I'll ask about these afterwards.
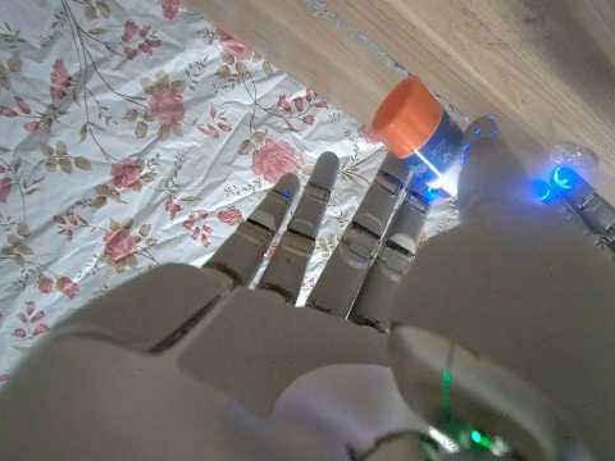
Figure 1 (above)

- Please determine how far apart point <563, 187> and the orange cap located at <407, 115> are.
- They're about 14.7 cm apart.
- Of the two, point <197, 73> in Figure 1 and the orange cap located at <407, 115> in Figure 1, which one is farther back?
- Point <197, 73> in Figure 1 is further away.
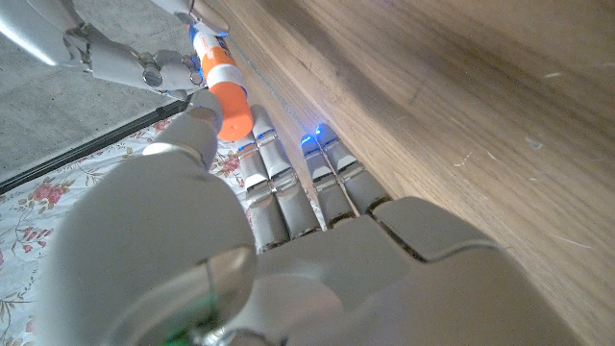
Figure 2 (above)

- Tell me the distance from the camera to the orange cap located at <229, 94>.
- Maybe 13.9 cm.
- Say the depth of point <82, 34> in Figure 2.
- Estimated at 15.1 cm.
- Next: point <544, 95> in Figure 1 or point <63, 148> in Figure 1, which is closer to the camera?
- Point <544, 95> in Figure 1, by the look of it.
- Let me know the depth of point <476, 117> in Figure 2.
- 14.2 cm from the camera.
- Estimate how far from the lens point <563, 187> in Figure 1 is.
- Close to 17.6 cm.
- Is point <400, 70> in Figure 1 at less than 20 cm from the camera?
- No
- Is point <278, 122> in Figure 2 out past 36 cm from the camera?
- Yes
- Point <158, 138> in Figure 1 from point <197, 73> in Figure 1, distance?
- Best guess: 12.1 cm.
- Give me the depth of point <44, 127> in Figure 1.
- About 50.7 cm.
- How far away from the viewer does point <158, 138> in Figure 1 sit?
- Roughly 52.9 cm.
